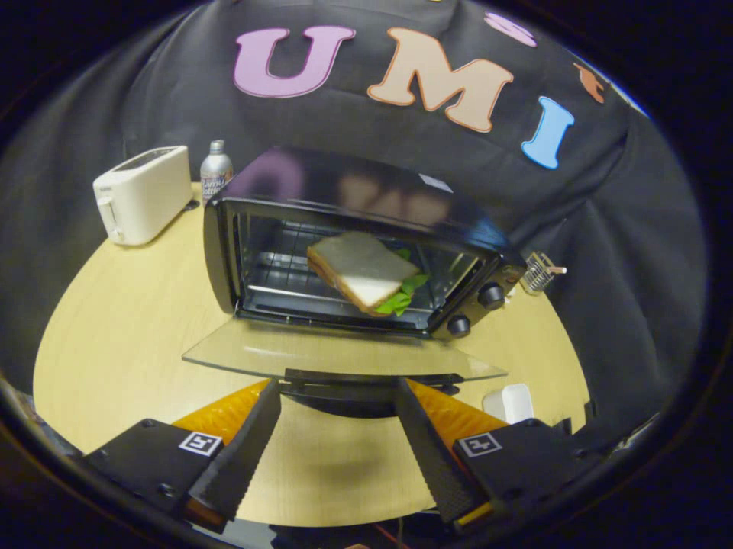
the spot at pixel x=561, y=258 to the spot at pixel x=466, y=270 depth separation ... 58.6 cm
closest to lens, the spot at pixel x=535, y=354 or the spot at pixel x=246, y=384 ... the spot at pixel x=246, y=384
3D distance between the spot at pixel x=448, y=444 and the spot at pixel x=466, y=270 ... 23.8 cm
